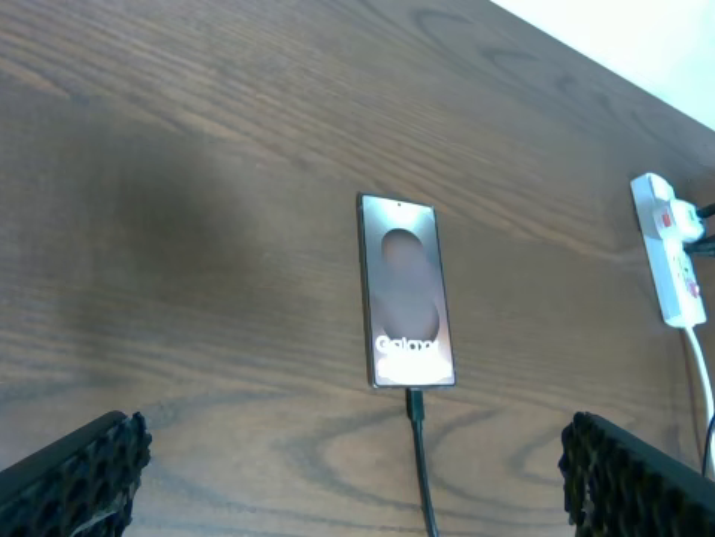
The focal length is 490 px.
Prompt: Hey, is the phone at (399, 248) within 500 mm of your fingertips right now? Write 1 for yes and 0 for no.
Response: 1

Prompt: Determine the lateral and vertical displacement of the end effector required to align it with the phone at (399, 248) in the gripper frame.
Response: right 38 mm, then down 92 mm

